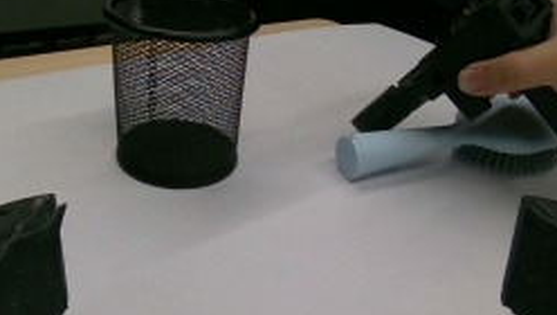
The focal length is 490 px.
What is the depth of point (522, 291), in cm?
9.3
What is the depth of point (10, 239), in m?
0.074
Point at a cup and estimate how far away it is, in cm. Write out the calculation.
Position in the image: (189, 111)
Edges: (115, 88), (243, 88)
Apparent size = 243 - 115 = 128 px
True size ≈ 7.6 cm
Depth = focal length · true size / apparent size = 490 · 7.6 / 128 = 29.1 cm
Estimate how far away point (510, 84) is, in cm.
28.1
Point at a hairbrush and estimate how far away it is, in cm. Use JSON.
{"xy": [506, 142], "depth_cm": 35.5}
